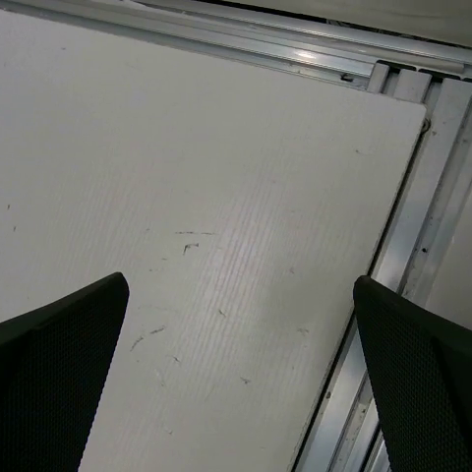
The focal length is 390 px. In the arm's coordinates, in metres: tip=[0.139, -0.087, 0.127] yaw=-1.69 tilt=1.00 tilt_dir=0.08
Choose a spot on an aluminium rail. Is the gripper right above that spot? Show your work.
Aluminium rail: pixel (403, 257)
Spot straight below the gripper: (299, 280)
Offset right in the picture ≈ 0.068 m
Offset up in the picture ≈ 0.016 m
Picture right, in the arm's axes = (cos(yaw), sin(yaw)) = (cos(-1.69), sin(-1.69)) = (-0.119, -0.993)
Picture up, in the arm's axes = (-sin(yaw), cos(yaw)) = (0.993, -0.119)
Move = offset right · picture right + offset up · picture up = 0.068 · (-0.119, -0.993) + 0.016 · (0.993, -0.119) = (0.008, -0.069) m
Goal = tip + move = (0.139, -0.087) + (0.008, -0.069) = (0.147, -0.156) m
Distance to move = √(0.008² + (-0.069)²) = 0.069 m
Lined up (within 0.02 m)? 0.069 ≥ 0.02, so no
